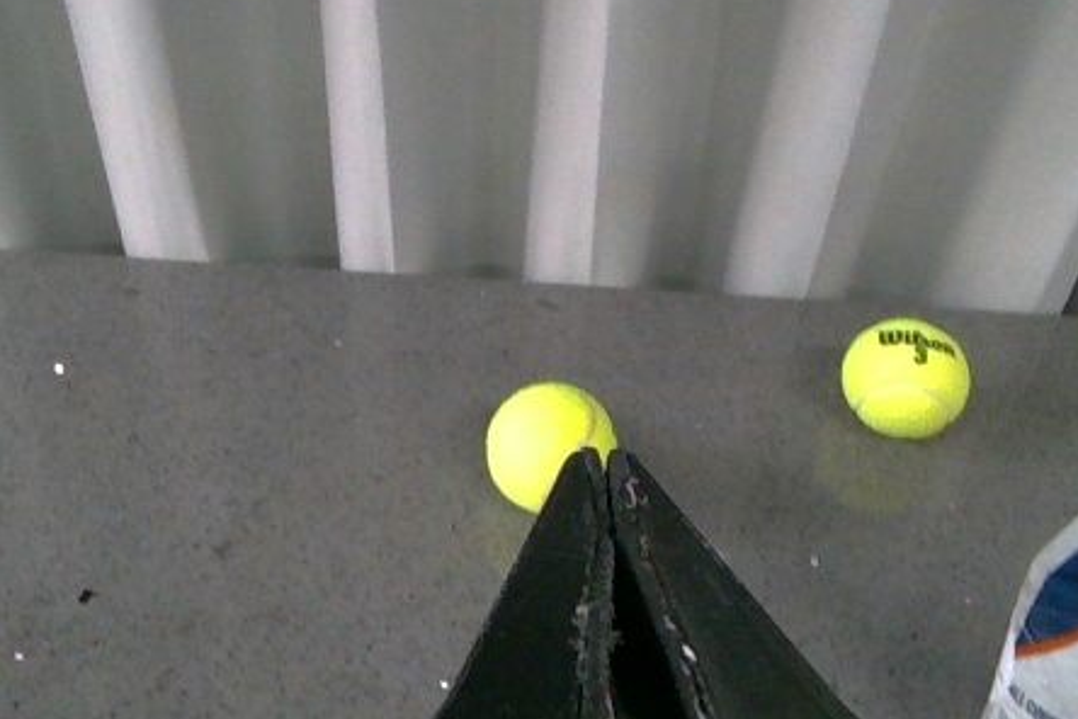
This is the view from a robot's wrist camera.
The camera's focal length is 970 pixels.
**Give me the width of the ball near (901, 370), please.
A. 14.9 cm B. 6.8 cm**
B

